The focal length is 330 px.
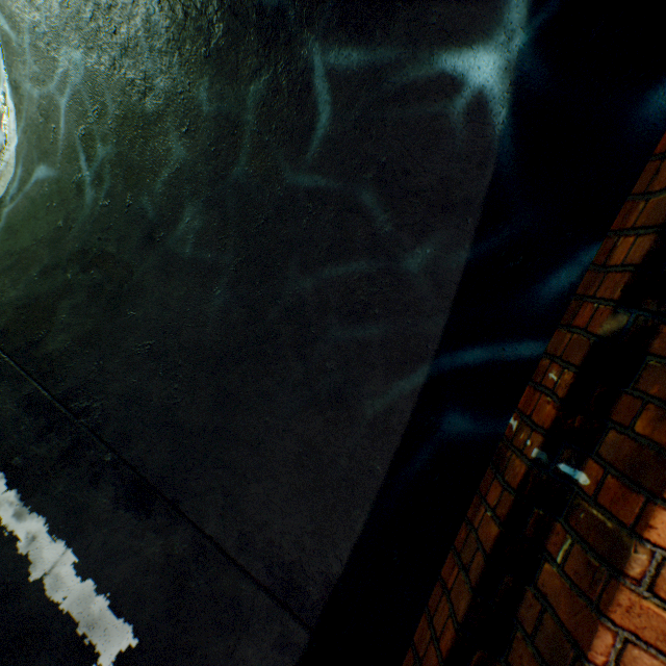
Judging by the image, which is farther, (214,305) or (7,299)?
(7,299)

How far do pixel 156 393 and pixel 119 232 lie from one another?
1.23 m

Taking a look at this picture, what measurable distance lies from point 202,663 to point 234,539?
398 mm

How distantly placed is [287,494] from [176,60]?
240cm

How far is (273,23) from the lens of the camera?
1521 millimetres

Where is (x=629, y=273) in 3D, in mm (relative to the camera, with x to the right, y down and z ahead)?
(756, -153, 850)

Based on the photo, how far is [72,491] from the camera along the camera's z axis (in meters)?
1.66

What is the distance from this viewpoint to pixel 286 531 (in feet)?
4.74

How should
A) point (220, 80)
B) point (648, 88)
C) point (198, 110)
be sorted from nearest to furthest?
1. point (648, 88)
2. point (220, 80)
3. point (198, 110)

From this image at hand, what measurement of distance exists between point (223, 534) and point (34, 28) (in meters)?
3.68

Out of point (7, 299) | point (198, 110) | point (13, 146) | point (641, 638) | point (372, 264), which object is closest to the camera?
point (641, 638)

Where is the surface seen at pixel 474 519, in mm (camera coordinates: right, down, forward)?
(498, 660, 1177)

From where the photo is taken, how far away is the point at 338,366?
160cm

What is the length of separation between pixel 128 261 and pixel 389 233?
1786 mm

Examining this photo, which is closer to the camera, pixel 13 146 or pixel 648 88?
pixel 648 88

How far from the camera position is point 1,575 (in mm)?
1459

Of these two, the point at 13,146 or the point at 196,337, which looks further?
the point at 13,146

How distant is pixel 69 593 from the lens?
1408 millimetres

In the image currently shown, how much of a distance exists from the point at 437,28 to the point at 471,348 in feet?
3.95

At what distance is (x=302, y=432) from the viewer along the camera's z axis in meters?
1.59

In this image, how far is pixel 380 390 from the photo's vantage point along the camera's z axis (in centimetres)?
152

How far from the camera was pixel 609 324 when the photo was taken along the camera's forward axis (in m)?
0.88

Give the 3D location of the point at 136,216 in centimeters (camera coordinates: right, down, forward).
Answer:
(-133, -78, 225)
